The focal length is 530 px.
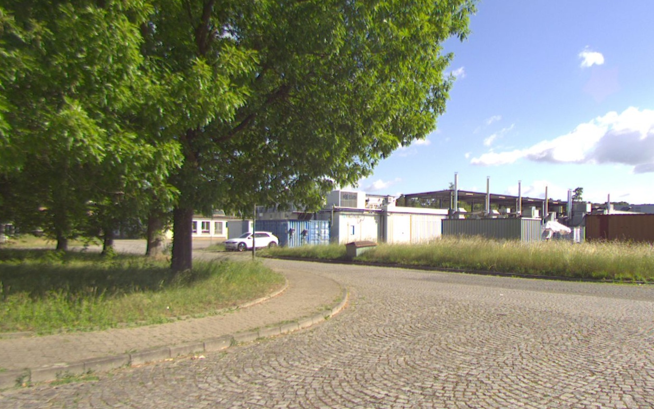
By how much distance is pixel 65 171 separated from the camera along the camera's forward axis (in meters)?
8.65

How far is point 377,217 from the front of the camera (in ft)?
178

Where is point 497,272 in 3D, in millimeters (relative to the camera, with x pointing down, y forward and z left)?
(2764, 21847, -7252)

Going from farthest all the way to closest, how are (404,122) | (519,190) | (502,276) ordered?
(519,190), (502,276), (404,122)

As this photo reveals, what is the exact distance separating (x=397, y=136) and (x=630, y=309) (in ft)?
19.9

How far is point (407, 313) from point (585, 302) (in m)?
4.37

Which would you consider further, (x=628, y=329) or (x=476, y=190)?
(x=476, y=190)

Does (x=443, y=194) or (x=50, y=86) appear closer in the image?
(x=50, y=86)

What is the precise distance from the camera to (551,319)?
9122mm

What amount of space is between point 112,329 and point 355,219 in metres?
45.1

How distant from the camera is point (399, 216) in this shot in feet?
182

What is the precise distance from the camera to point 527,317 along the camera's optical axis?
370 inches

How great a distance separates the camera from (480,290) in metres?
14.1

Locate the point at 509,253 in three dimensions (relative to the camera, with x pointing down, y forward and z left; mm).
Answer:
(2054, 22680, -8097)

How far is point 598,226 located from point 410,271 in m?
11.9

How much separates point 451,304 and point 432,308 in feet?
3.08

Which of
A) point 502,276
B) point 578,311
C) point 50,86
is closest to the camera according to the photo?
point 50,86

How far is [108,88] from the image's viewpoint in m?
6.53

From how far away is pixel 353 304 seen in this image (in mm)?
11478

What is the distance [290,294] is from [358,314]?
2.69m

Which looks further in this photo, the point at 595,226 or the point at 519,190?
the point at 519,190

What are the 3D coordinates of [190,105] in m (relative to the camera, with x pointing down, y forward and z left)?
(-1.24, 7.20, 1.77)

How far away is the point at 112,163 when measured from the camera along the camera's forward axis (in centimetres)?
679
